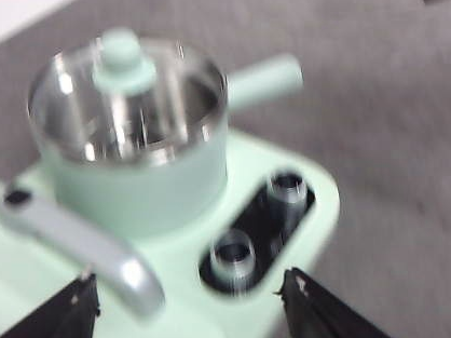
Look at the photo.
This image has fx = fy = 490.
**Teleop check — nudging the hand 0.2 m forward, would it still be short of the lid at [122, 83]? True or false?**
True.

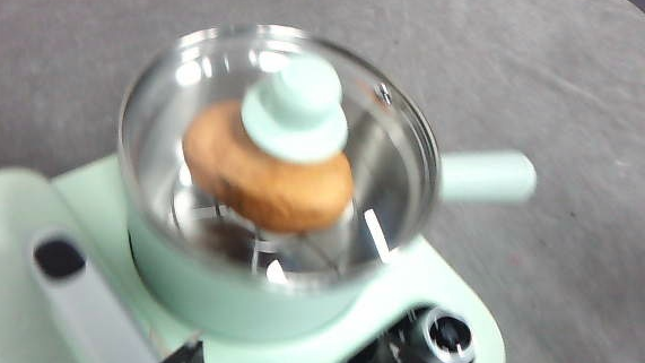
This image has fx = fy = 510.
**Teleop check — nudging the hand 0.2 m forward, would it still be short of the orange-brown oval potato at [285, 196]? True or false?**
False.

